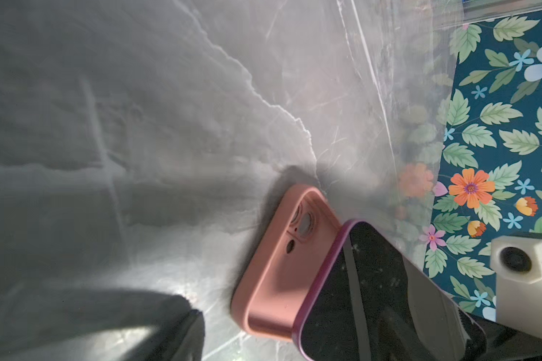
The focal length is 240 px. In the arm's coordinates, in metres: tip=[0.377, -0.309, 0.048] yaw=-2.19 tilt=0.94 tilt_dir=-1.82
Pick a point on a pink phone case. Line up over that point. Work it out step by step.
Pink phone case: pixel (279, 275)
Where the gripper would land: (246, 299)
Gap right in the picture ≈ 0.026 m
Gap up in the picture ≈ -0.002 m
Picture right, in the arm's axes = (cos(yaw), sin(yaw)) = (cos(-2.19), sin(-2.19)) = (-0.580, -0.814)
Picture up, in the arm's axes = (-sin(yaw), cos(yaw)) = (0.814, -0.580)
Move = gap right × picture right + gap up × picture up = 0.026 × (-0.580, -0.814) + (-0.002) × (0.814, -0.580) = (-0.017, -0.020) m
Target = tip + move = (0.377, -0.309) + (-0.017, -0.020) = (0.360, -0.329) m
Distance to move = √((-0.017)² + (-0.020)²) = 0.026 m
Lined up to begin with (within 0.02 m)? 0.026 ≥ 0.02, so no
